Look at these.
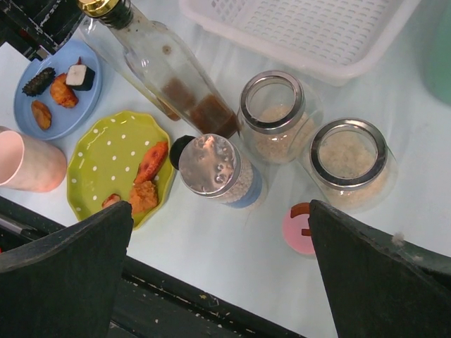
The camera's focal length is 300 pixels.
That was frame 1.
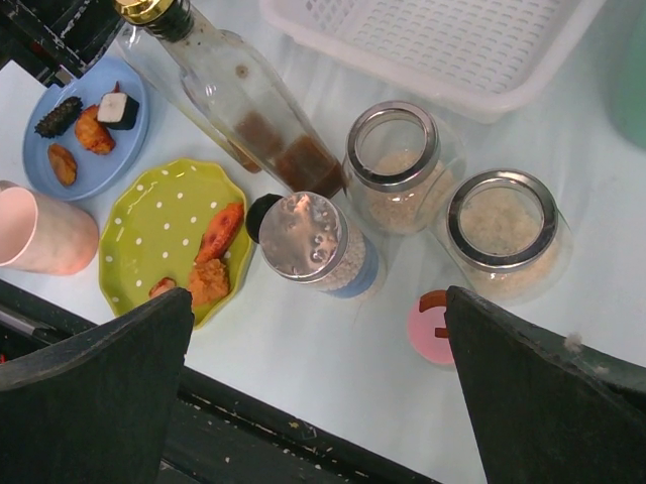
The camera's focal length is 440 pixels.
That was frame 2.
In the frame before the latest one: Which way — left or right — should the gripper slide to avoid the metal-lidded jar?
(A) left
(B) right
A
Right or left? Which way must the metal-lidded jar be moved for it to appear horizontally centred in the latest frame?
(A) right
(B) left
B
